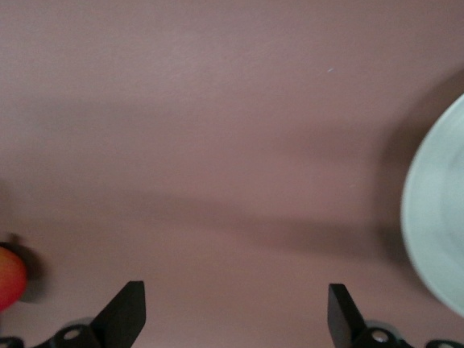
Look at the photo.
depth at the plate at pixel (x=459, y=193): 9.9 inches
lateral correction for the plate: Right
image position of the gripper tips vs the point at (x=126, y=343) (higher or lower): Higher
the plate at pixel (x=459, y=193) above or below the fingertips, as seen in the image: Above
